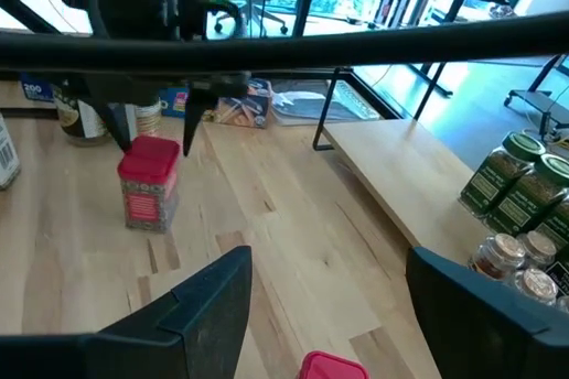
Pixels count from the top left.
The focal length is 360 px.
**Which one is more in the foreground, the green-lidded jar at (507, 163) or the tan-lidded jar at (497, 258)?**
The tan-lidded jar

**The green-lidded jar at (507, 163) less wide than 4 inches? Write 1 for yes and 0 for no.**
1

**The tan-lidded jar at (497, 258) and the green-lidded jar at (507, 163): distance (inches)?**
~5.4 inches

